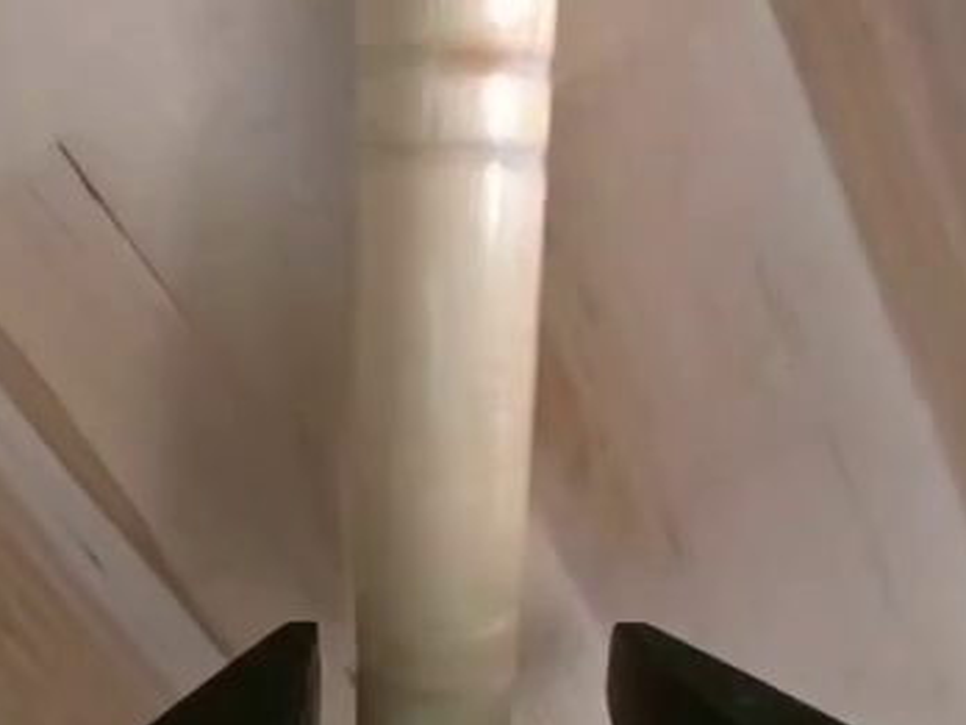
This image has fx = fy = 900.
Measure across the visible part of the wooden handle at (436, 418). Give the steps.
Actual size: about 1.8 cm
Opposite edges: (354, 417), (529, 420)
Size in the image = sqrt((529 - 354)^2 + (420 - 417)^2) = 175 px
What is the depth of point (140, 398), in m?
0.108
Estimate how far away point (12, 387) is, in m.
0.108
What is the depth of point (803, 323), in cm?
10.0
